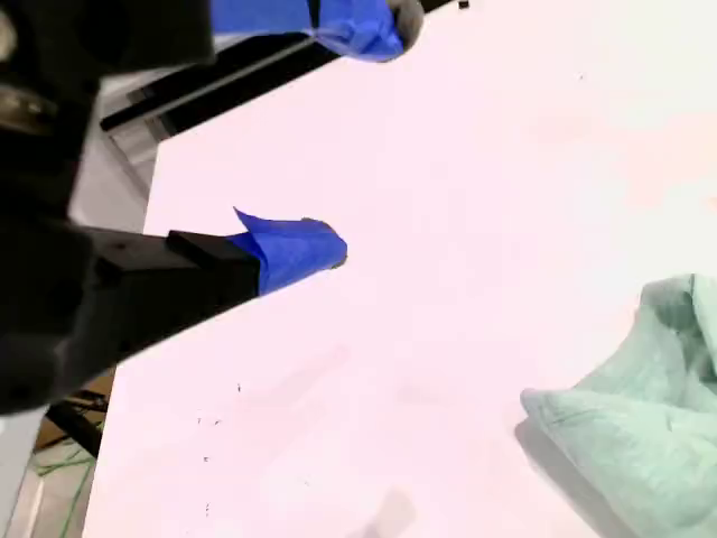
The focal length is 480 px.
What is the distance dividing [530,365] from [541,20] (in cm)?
43.7

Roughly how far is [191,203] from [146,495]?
0.33 meters

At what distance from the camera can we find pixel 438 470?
0.593 feet

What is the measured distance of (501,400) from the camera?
0.19 metres

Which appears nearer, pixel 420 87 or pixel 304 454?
pixel 304 454

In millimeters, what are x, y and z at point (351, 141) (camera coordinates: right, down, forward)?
(-30, -121, 452)

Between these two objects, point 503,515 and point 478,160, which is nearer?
point 503,515

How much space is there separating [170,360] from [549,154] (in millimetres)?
276

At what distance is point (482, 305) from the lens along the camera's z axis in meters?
0.23

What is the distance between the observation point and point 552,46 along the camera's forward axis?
1.421ft

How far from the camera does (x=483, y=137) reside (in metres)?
0.36

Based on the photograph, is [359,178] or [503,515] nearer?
[503,515]

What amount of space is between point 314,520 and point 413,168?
0.26 meters

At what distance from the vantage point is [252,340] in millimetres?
284

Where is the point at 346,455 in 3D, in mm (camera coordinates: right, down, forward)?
(-15, 89, 201)

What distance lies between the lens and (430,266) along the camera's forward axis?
27.2cm

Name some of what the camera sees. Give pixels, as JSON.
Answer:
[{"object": "tshirt", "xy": [639, 438]}]

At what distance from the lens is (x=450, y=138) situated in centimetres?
37.9
